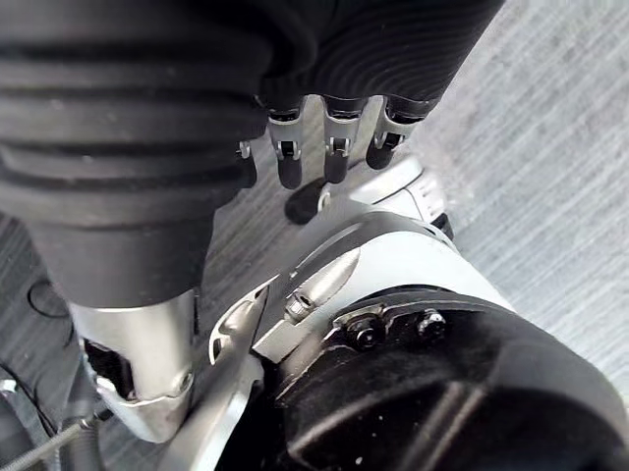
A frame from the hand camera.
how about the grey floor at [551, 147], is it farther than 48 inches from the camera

No.

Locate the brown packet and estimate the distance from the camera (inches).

This image doesn't seem to have a brown packet in it.

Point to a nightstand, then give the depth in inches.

There isn't a nightstand in this view.

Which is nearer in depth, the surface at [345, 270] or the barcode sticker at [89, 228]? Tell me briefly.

I don't see the barcode sticker anywhere in the frame.

